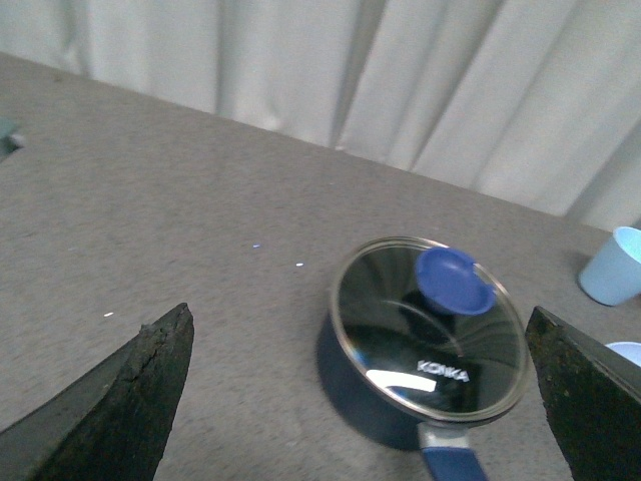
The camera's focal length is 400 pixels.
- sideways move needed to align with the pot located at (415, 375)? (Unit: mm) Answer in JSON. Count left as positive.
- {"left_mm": -56}
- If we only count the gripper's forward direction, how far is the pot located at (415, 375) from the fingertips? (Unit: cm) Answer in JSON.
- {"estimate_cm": 11.5}
